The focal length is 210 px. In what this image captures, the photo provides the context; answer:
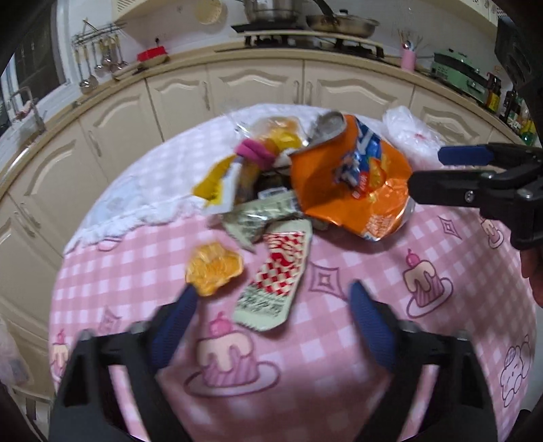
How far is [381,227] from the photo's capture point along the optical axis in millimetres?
132

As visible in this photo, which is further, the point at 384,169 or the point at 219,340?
the point at 384,169

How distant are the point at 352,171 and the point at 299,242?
0.223 feet

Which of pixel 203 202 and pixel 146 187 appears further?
pixel 146 187

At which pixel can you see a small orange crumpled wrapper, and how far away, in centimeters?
(214,272), 12.6 centimeters

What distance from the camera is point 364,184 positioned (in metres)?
0.15

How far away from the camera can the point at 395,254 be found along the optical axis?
0.457 feet

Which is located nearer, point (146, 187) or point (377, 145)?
point (377, 145)

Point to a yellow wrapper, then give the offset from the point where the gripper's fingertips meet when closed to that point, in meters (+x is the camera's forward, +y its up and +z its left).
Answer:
(217, 184), offset (0.010, 0.065, 0.039)

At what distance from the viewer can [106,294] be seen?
121 millimetres

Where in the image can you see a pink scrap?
(255,153)

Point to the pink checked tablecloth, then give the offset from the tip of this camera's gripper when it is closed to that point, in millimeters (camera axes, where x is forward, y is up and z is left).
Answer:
(339,340), offset (-25, -31, -39)

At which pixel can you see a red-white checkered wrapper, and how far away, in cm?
(275, 282), 12.0 cm

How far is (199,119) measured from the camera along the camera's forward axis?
885 mm

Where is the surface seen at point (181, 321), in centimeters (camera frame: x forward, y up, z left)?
(8.7, -4.6, 4.5)

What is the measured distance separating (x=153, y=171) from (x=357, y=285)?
0.774ft

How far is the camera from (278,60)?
0.59 meters

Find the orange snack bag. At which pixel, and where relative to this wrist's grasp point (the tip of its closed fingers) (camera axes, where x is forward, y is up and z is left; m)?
(350, 177), offset (0.015, 0.072, -0.057)

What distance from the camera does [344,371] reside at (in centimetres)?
9.3

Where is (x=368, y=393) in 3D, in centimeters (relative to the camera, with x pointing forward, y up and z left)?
(8.2, -9.5, -5.4)

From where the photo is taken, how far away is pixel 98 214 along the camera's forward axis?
173mm

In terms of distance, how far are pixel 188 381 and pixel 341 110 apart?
2.779ft

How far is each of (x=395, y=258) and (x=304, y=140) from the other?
0.355 feet
